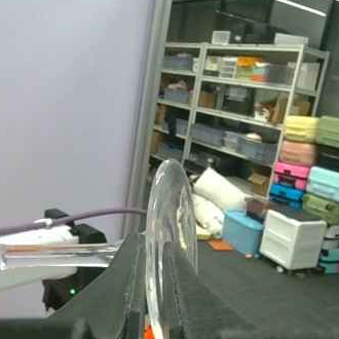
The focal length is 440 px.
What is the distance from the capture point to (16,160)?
76.2 cm

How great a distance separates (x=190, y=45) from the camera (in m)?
5.086

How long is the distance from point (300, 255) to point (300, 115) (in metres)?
1.432

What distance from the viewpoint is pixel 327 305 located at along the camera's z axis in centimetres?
312.3

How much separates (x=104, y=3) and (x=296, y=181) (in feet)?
11.141

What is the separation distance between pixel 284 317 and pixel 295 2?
317.6cm

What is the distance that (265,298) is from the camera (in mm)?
3079

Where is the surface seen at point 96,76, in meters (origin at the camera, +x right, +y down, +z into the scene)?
(-0.135, -0.168, 0.812)

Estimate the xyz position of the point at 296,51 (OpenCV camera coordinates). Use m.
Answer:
(1.167, -1.083, 4.185)

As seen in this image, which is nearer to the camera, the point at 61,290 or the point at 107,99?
the point at 61,290

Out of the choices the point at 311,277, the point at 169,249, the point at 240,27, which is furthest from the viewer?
the point at 240,27

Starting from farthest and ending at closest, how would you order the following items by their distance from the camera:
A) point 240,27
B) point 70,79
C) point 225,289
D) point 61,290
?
point 240,27 → point 225,289 → point 70,79 → point 61,290

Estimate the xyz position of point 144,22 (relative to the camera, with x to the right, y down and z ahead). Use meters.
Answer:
(-0.048, -0.274, 0.840)

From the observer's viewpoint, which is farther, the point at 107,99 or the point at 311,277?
the point at 311,277

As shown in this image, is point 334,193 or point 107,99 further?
point 334,193

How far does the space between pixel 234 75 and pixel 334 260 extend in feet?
6.830

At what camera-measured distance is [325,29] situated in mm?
4417

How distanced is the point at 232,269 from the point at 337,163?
126.3 centimetres

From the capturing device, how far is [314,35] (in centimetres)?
441.0

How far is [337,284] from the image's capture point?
138.20 inches

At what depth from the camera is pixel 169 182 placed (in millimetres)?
147

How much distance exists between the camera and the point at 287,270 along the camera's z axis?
139.01 inches

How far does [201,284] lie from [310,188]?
3902 millimetres
